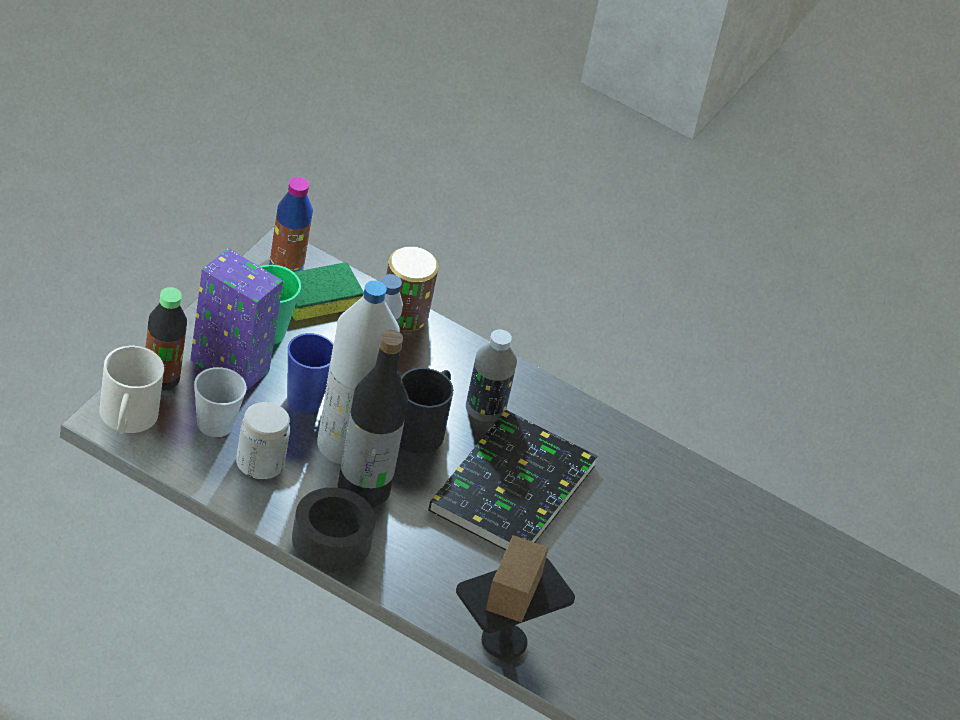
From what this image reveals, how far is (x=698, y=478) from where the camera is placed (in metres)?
4.92

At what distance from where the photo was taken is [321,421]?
482.2 cm

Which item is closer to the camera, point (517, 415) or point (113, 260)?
point (517, 415)

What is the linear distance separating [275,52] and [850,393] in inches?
54.59

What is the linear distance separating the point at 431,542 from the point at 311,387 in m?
0.29

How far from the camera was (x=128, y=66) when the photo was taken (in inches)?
266.72

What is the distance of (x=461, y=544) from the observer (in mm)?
4760

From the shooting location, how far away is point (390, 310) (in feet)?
16.14

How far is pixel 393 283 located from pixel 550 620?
1.851 feet

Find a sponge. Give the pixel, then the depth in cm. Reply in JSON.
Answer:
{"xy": [326, 291], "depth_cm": 503.5}

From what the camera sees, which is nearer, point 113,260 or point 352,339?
point 352,339

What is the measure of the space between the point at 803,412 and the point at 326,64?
4.132 ft

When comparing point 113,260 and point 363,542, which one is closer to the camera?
point 363,542

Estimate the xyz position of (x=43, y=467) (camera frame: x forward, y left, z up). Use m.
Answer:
(5.976, 0.769, -0.189)

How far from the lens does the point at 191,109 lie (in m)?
6.71

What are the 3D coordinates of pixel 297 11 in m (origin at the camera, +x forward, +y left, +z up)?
(6.977, 0.375, 0.717)

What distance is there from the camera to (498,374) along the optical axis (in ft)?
15.98

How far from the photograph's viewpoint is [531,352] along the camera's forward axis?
20.895 ft

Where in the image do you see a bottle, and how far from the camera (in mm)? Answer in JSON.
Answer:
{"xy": [168, 335], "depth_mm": 4807}
